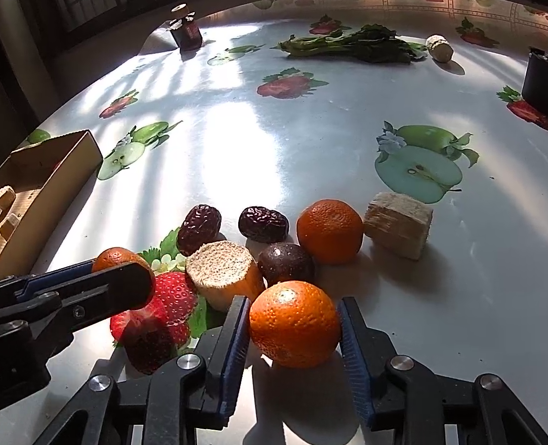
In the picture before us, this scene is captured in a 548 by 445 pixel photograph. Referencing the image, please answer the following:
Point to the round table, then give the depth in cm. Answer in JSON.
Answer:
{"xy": [275, 141], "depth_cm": 23.0}

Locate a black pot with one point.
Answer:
[545,82]

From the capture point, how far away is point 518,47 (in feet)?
1.094

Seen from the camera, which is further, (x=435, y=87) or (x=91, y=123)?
(x=91, y=123)

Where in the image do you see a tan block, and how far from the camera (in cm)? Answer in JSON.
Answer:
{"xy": [399, 224], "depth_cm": 13.2}

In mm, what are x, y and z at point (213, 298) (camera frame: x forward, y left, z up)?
(132, 27, -34)

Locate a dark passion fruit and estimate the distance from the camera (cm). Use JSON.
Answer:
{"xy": [285, 262], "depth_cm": 13.4}

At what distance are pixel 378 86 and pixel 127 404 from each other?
0.312 metres

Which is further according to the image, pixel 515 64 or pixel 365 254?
pixel 515 64

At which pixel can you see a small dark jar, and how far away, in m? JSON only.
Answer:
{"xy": [186, 26], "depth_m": 0.510}

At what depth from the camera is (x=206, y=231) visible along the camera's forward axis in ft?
0.523

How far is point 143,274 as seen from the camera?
0.404 feet

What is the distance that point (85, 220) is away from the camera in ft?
0.715

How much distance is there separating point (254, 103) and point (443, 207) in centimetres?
20.3

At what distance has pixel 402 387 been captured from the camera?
6.7 centimetres

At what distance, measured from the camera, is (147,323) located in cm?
14.6

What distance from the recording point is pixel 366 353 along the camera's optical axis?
80mm

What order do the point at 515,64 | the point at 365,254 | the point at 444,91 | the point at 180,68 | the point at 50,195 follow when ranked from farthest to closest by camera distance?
the point at 180,68 > the point at 515,64 > the point at 444,91 > the point at 50,195 > the point at 365,254

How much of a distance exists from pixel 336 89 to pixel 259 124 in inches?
3.55

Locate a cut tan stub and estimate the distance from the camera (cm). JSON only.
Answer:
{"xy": [220, 273], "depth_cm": 13.3}

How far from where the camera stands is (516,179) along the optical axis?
16.0cm

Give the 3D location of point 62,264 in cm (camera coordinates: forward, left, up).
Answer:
(19.0, 16.2, -3.2)

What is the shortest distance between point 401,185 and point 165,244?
0.496 ft
